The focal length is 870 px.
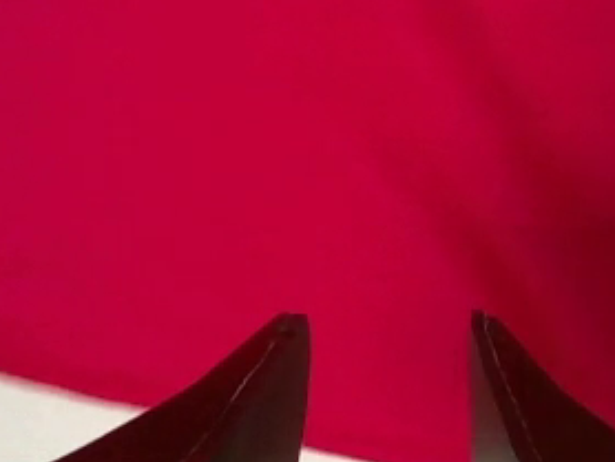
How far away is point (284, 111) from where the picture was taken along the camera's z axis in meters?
0.263

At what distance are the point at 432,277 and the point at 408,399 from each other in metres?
0.048

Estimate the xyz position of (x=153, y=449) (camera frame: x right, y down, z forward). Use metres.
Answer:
(-0.015, 0.022, 0.089)

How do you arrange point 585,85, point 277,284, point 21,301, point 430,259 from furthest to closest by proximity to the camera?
point 21,301 → point 277,284 → point 430,259 → point 585,85

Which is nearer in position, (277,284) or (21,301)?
(277,284)

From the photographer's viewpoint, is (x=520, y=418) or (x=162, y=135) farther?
(x=162, y=135)

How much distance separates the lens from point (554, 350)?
0.262 metres

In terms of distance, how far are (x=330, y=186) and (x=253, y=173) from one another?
2.6 cm

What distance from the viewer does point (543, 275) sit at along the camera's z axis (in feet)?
0.831

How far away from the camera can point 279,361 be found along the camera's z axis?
0.120m

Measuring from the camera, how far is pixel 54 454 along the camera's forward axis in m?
0.364

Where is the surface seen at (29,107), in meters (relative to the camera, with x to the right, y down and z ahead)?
(-0.090, -0.040, 0.297)

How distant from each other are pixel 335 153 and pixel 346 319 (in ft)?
0.187

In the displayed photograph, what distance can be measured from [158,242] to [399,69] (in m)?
0.106

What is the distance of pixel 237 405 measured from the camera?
0.101 m

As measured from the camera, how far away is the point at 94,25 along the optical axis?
27.7 centimetres

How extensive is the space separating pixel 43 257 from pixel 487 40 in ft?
0.583

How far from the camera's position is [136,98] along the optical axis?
28.1 cm

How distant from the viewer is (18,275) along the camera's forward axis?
1.076 feet

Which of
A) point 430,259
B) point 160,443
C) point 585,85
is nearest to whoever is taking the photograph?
point 160,443

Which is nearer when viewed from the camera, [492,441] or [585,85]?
[492,441]

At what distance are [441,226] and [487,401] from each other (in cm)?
15.5

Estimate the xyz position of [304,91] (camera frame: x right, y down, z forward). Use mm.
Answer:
(0, -41, 258)
